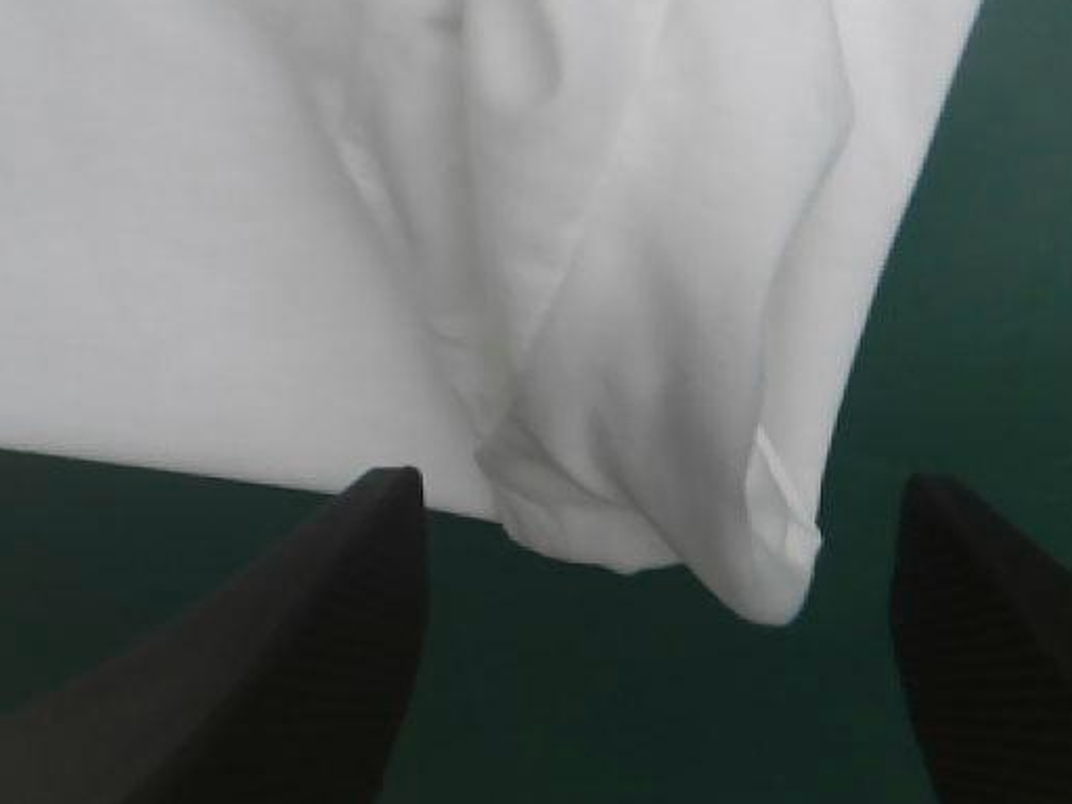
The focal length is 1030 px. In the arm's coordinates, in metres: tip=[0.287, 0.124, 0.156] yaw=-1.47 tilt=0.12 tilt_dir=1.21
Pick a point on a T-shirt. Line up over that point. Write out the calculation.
T-shirt: at (612, 239)
Where the gripper would land: (682, 422)
Offset right in the image ≈ -0.010 m
Offset up in the image ≈ 0.027 m
Image right, in the arm's axes = (cos(yaw), sin(yaw)) = (cos(-1.47), sin(-1.47)) = (0.101, -0.995)
Image up, in the arm's axes = (-sin(yaw), cos(yaw)) = (0.995, 0.101)
Move = offset right × image right + offset up × image up = -0.010 × (0.101, -0.995) + 0.027 × (0.995, 0.101) = (0.026, 0.013) m
New position = tip + move = (0.287, 0.124) + (0.026, 0.013) = (0.313, 0.137) m
Distance to move = √(0.026² + 0.013²) = 0.029 m
Lined up already (within 0.02 m)? 0.029 ≥ 0.02, so no
